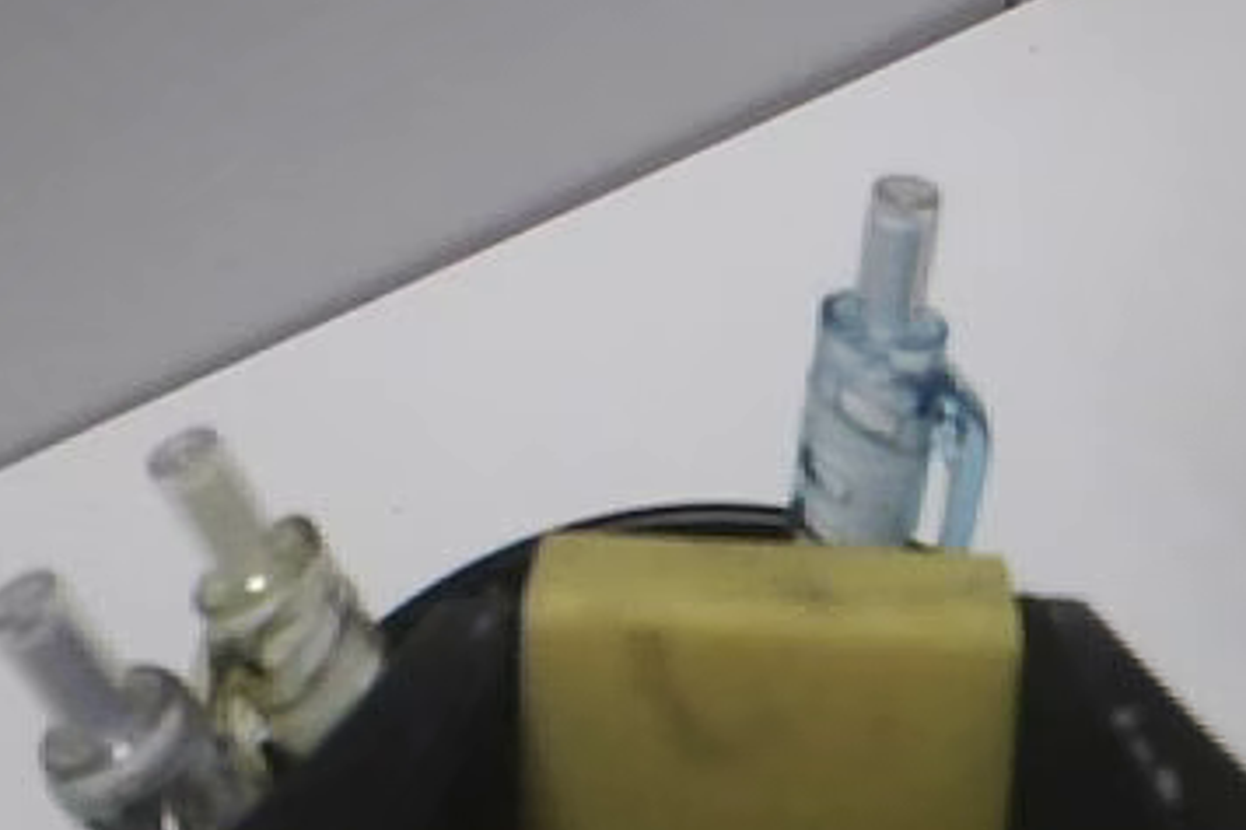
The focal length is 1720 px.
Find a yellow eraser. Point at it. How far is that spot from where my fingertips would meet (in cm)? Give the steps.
Where the fingertips would meet: at (761, 767), depth ≈ 12.0 cm
Yellow eraser: at (757, 723), depth ≈ 10.9 cm
Ahead = object depth - fingertip depth = 10.9 - 12.0 = -1.1 cm
Right of the fingertips ≈ 0.0 cm
Down from the fingertips ≈ -0.6 cm
Total distance = √(ahead² + right² + down²) = √((-1.1)² + 0.0² + (-0.6)²) = 1.3 cm
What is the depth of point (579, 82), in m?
0.305
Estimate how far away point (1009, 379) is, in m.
0.288
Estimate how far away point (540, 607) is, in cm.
10.9
